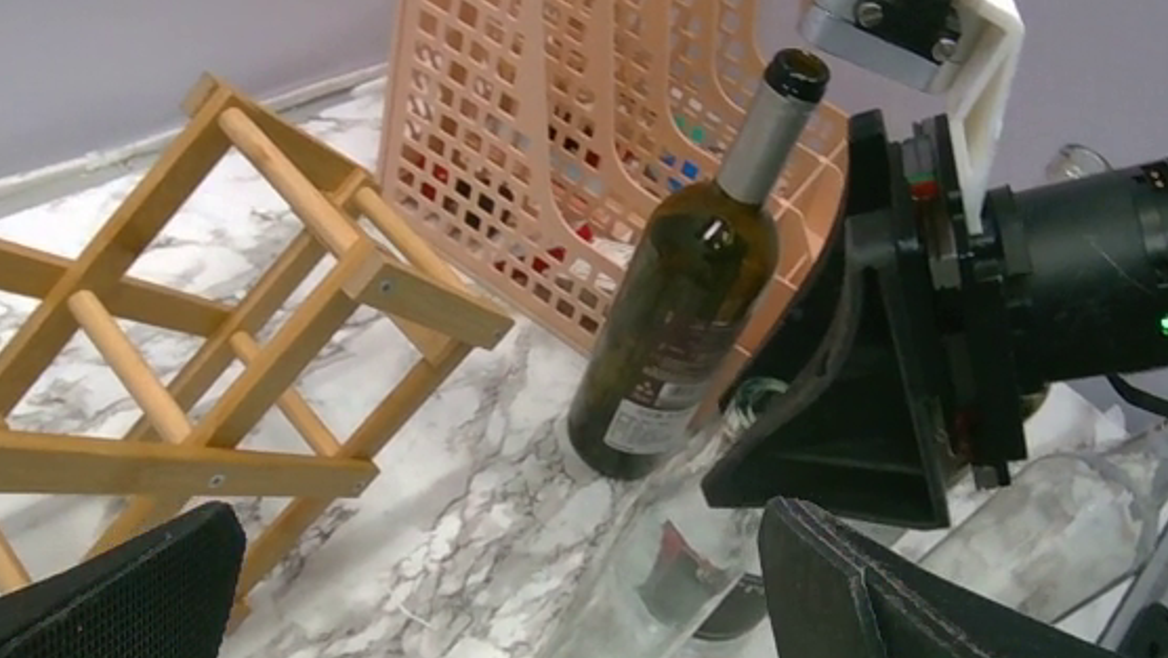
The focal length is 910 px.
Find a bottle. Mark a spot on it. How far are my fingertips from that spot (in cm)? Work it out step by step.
Where the fingertips would meet: at (497, 521), depth ≈ 14.9 cm
Bottle: at (702, 257), depth ≈ 46.1 cm
Forward = object depth - fingertip depth = 46.1 - 14.9 = 31.2 cm
Right of the fingertips ≈ 8.8 cm
Down from the fingertips ≈ -9.4 cm
Total distance = √(forward² + right² + down²) = √(31.2² + 8.8² + (-9.4)²) = 33.8 cm
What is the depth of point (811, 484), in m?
0.296
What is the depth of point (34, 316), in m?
0.399
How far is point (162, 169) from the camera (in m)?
0.387
